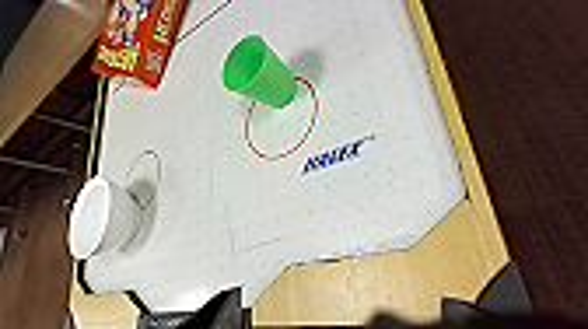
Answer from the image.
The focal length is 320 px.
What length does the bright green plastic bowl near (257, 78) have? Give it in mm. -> roughly 97 mm
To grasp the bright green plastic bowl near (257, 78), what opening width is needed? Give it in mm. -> roughly 54 mm
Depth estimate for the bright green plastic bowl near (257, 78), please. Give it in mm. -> roughly 368 mm
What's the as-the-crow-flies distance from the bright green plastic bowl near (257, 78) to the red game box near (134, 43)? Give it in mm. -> roughly 437 mm
